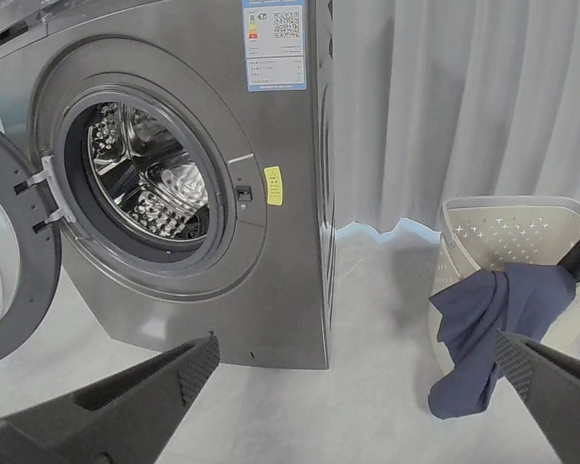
Prompt: Of the spot at pixel column 114, row 260 and the spot at pixel column 415, row 169, which has the smaller depth?
Response: The spot at pixel column 114, row 260, by the look of it.

Prompt: Where along the depth axis is the spot at pixel column 537, row 40, counting from the camera? (in cm)
Response: Roughly 53.6 cm.

Prompt: Determine whether the spot at pixel column 487, row 227 is located at a distance greater than 30 cm from the camera. Write 1 for yes and 0 for no.
Response: 1

Prompt: How much further away from here is the spot at pixel column 511, row 100 than the spot at pixel column 317, row 181? (in cm)
Response: Around 29.7 cm, I think.

Prompt: Can you tell how far the spot at pixel column 128, row 272 is from the camera? (in cm)
Response: Approximately 56.2 cm.

